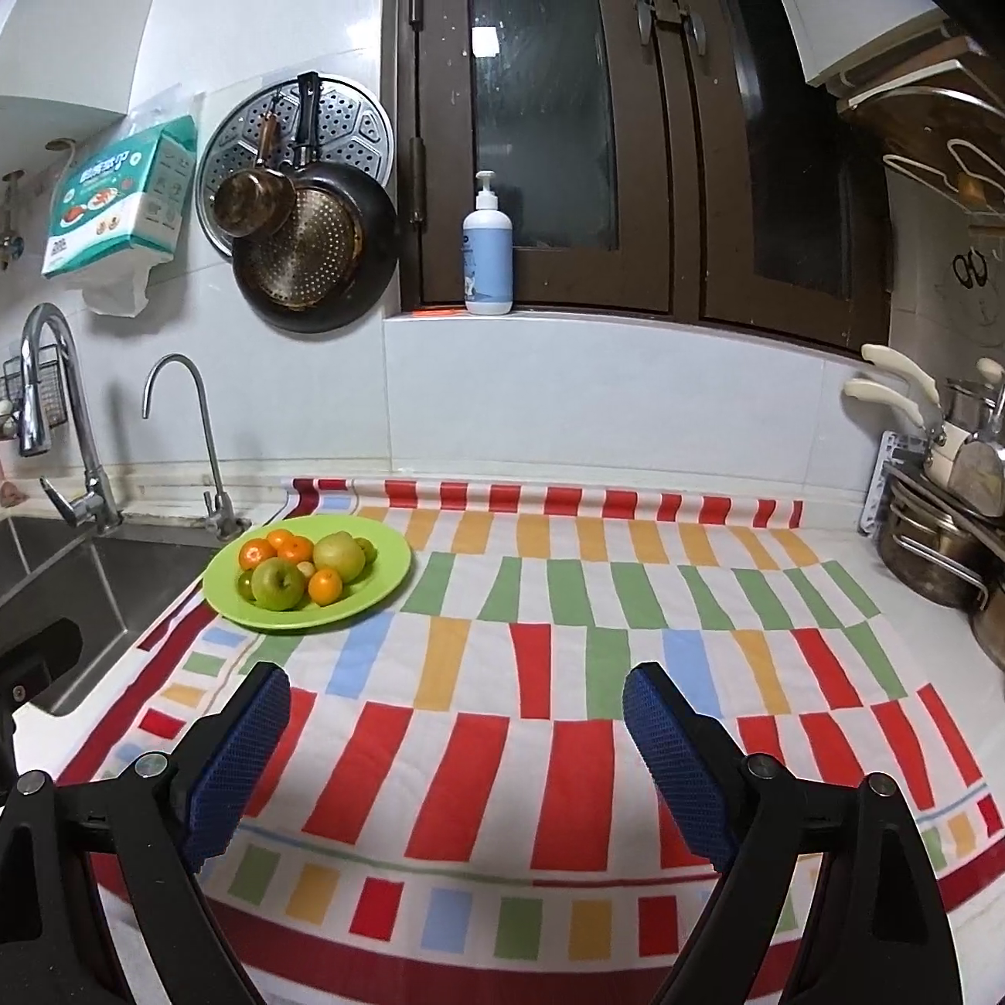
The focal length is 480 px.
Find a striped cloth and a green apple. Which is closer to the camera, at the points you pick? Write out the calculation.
Striped cloth: at (456, 825), depth ≈ 24.2 cm
Green apple: at (280, 584), depth ≈ 40.3 cm
Depths: 24.2 < 40.3
Closer to the camera: striped cloth
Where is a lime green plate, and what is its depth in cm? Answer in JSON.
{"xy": [383, 577], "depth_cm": 46.0}
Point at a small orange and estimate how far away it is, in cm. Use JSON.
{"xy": [327, 584], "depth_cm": 41.9}
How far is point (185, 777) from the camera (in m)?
0.065
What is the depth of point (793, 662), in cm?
33.7
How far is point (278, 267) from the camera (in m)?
0.484
